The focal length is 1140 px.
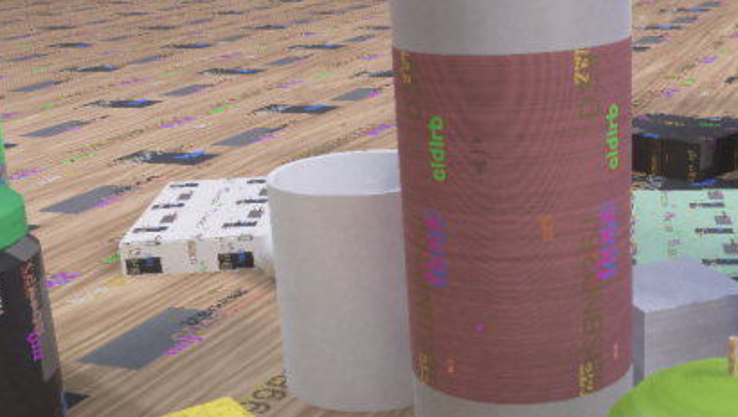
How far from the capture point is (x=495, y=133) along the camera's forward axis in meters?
0.33

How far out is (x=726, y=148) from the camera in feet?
2.50

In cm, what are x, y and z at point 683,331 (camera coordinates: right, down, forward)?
(11.5, 4.5, 41.0)

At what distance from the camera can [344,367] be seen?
447mm

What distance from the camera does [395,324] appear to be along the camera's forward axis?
44.2 cm

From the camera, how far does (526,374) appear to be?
13.84 inches

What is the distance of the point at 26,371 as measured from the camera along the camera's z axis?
1.400 ft

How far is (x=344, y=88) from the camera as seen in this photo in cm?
121.0

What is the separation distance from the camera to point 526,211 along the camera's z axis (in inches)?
13.29

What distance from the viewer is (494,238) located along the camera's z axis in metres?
0.34
